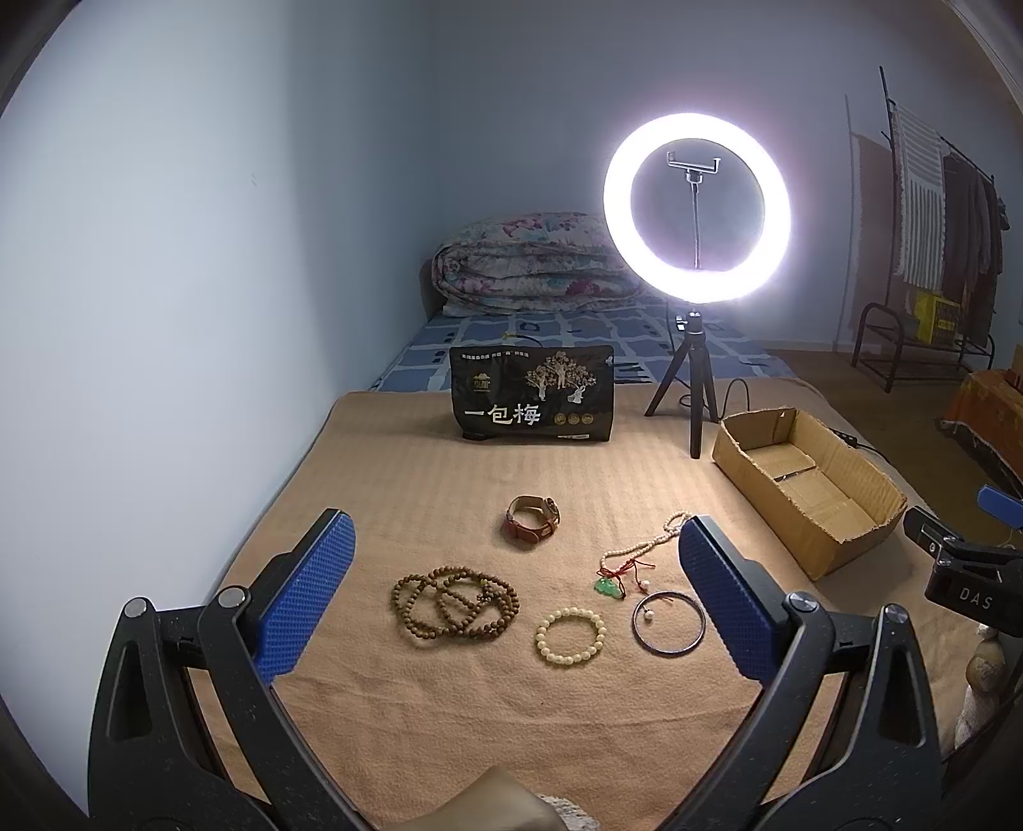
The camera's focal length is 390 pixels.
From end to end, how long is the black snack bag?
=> 23.3 centimeters
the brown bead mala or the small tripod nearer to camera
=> the brown bead mala
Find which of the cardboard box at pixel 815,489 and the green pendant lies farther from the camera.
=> the cardboard box
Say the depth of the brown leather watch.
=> 45.1 centimeters
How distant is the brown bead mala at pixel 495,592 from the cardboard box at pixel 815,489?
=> 43.6 centimeters
